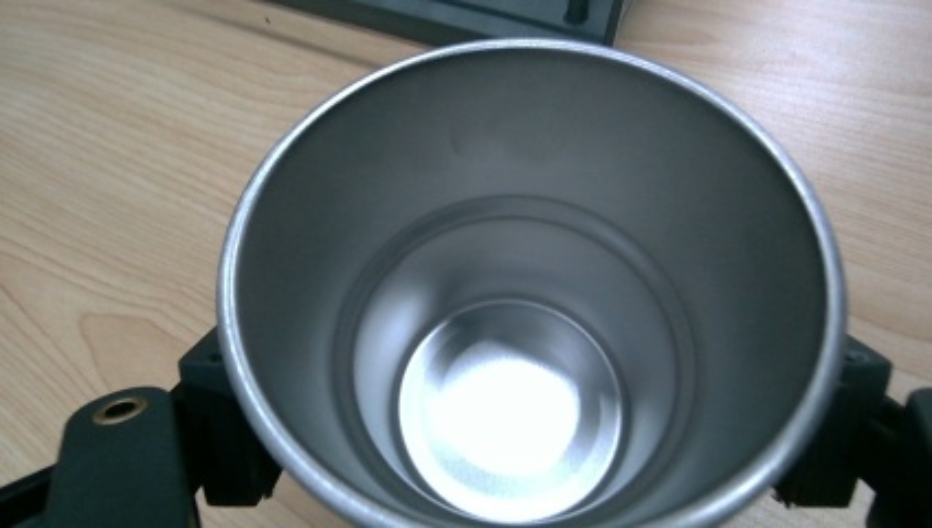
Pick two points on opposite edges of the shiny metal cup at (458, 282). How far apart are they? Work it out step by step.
Real span: about 6.5 cm
Opposite edges: (220, 282), (842, 282)
Apparent span = 842 - 220 = 622 px
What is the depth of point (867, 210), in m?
0.16
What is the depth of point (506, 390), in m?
0.11
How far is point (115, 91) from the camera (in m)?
0.22
